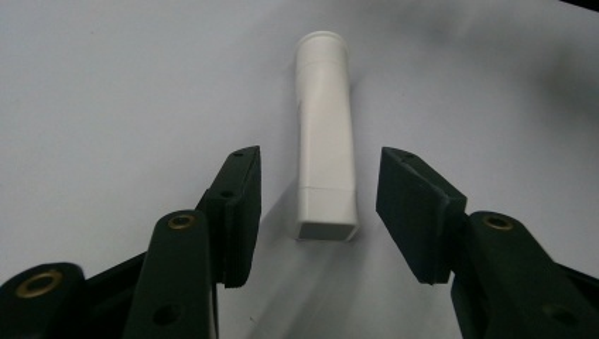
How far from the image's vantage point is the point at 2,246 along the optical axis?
0.101m

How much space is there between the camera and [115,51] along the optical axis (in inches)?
6.17

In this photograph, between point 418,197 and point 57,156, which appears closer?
point 418,197

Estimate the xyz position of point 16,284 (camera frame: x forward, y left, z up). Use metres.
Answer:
(0.056, 0.052, -0.021)

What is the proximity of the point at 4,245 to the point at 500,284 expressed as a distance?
142 millimetres

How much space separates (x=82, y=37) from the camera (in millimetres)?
160

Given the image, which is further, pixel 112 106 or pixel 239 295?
pixel 112 106

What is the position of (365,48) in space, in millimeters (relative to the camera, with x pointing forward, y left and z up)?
(180, -38, 71)

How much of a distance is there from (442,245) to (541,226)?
88 millimetres

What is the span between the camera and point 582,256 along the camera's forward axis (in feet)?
0.399

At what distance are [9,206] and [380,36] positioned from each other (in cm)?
19.8

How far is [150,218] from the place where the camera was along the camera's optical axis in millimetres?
112

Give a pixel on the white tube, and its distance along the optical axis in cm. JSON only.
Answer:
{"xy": [325, 133], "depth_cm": 10.3}

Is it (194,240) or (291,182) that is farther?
(291,182)

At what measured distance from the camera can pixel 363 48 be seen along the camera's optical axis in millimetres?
180

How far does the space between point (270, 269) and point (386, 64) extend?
13.0cm

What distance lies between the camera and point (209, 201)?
7.4cm

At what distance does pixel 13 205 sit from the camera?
0.357ft
